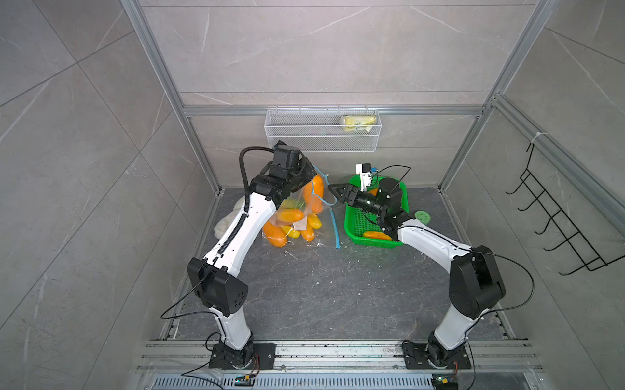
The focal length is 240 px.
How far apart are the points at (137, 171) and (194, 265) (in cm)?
48.0
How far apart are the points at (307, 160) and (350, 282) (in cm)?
50.1
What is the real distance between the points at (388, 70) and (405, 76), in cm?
7.6
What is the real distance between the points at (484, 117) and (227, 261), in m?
1.070
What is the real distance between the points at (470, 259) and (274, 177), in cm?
48.5
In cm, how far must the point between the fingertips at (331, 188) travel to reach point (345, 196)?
9.7
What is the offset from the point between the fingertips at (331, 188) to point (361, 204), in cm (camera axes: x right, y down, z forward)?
8.8, 5.6, -6.2
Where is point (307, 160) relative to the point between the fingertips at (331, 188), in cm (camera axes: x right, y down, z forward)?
-7.8, -7.3, -11.1
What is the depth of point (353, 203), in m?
0.733
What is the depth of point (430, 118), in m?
0.980
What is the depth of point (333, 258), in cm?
97.7
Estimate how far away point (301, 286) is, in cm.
90.1
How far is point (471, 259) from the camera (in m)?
0.513
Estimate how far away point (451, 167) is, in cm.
115.8
